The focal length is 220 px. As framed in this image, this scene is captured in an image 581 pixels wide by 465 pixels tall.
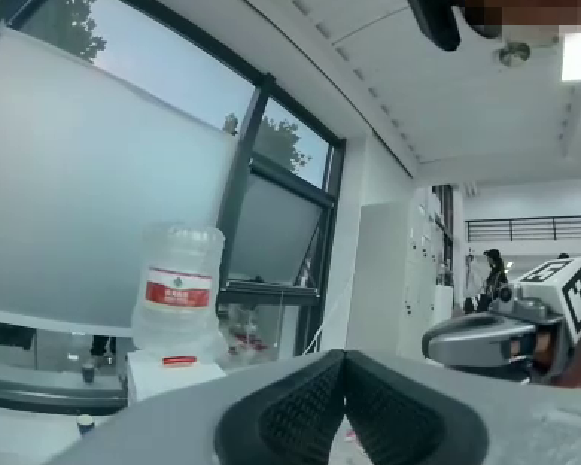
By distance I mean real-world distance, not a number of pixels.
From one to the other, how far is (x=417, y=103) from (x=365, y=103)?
510mm

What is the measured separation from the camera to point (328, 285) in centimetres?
180.3

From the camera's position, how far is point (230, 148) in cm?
144.3

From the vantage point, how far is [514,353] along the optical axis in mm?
121

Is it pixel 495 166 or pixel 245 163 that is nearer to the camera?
pixel 245 163

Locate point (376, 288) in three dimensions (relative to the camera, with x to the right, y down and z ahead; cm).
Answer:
(59.8, 40.1, 148.1)

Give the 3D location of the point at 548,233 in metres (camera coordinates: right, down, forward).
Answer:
(7.590, -0.079, 3.997)

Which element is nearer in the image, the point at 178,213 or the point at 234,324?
the point at 178,213

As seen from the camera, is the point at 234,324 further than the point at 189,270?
Yes

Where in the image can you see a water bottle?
[179, 289]

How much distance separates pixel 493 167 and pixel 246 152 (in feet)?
8.71

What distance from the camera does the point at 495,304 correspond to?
18.5 cm

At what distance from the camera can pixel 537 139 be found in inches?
54.86

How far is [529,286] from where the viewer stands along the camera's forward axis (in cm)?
14.7

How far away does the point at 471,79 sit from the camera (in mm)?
1256

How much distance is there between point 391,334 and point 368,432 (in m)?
1.50

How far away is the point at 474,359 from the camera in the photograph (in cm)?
13.4

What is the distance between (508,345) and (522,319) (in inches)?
1.67
